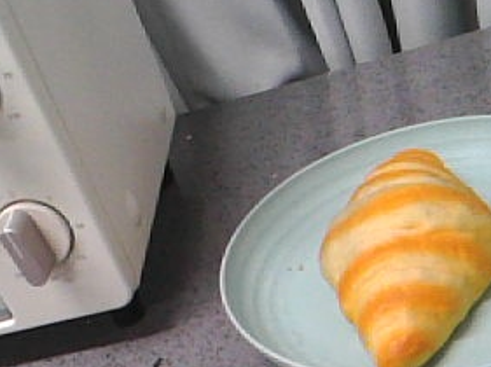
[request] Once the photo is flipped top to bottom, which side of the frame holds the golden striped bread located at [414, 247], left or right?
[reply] right
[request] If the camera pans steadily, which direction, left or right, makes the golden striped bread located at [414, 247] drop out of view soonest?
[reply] left
